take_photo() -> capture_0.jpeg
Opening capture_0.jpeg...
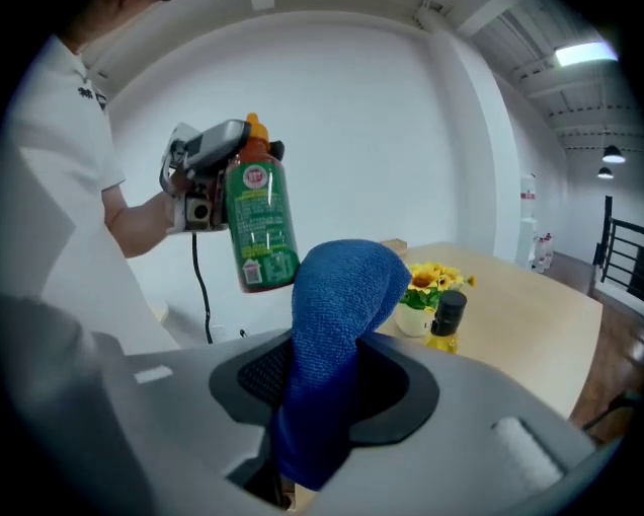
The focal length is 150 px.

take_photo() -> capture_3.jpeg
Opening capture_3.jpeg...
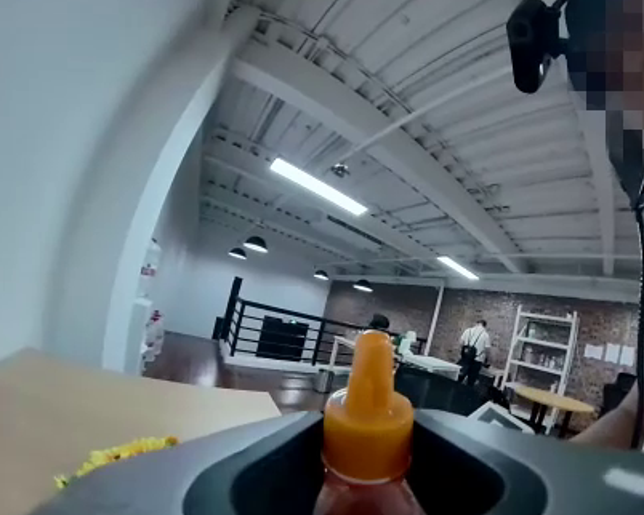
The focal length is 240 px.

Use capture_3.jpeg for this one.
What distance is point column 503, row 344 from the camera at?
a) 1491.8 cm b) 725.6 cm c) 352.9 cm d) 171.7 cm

c

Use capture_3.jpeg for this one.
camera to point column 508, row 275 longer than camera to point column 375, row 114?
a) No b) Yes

b

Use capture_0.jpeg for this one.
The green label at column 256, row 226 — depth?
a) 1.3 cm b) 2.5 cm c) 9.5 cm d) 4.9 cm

c

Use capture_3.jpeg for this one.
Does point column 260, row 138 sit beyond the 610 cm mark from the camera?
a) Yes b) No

b

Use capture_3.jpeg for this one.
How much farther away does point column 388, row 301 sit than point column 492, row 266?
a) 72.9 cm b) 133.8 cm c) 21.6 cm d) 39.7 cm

b

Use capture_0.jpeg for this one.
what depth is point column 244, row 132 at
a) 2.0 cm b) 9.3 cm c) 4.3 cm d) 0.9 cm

b

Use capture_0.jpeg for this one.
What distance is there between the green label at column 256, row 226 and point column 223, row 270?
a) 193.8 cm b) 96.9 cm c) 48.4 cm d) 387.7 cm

b

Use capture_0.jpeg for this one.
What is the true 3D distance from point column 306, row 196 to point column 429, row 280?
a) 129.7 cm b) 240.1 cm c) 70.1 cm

c

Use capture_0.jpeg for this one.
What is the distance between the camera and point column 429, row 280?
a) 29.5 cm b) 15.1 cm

a

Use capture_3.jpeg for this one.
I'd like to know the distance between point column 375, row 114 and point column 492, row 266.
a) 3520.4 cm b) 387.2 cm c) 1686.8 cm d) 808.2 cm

b

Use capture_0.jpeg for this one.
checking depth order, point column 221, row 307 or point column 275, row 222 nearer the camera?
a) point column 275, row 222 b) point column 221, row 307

a

